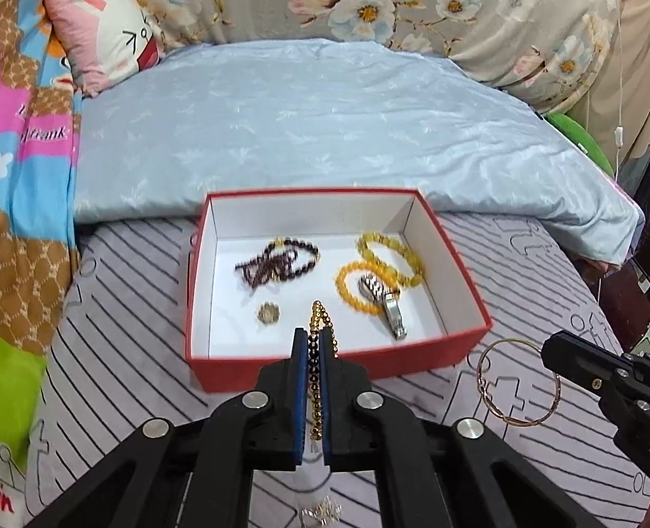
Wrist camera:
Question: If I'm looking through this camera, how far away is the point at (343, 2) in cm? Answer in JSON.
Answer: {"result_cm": 77.0}

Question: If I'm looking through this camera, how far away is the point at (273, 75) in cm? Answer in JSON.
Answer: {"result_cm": 66.6}

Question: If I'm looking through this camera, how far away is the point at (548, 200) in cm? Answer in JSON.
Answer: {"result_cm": 44.6}

